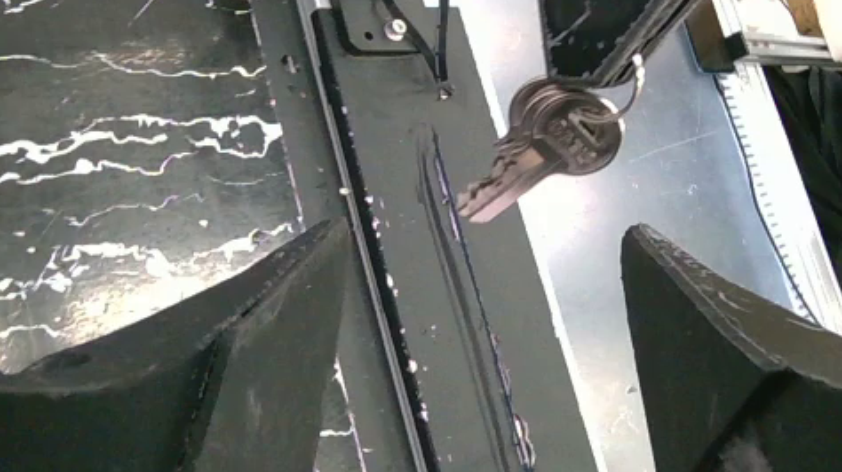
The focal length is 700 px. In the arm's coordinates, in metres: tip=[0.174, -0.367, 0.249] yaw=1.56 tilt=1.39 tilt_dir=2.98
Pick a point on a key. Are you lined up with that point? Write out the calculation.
Key: at (567, 132)
Going straight down, the gripper lands at: (163, 376)
Offset right in the picture ≈ 0.000 m
Offset up in the picture ≈ 0.016 m
Picture right, in the arm's axes = (cos(yaw), sin(yaw)) = (cos(1.56), sin(1.56)) = (0.011, 1.000)
Picture up, in the arm's axes = (-sin(yaw), cos(yaw)) = (-1.000, 0.011)
Move = offset right · picture right + offset up · picture up = 0.000 · (0.011, 1.000) + 0.016 · (-1.000, 0.011) = (-0.016, 0.000) m
Target = tip + move = (0.174, -0.367) + (-0.016, 0.000) = (0.158, -0.367) m
Distance to move = √((-0.016)² + 0.000²) = 0.016 m
Lined up (within 0.02 m)? 0.016 < 0.02, so yes
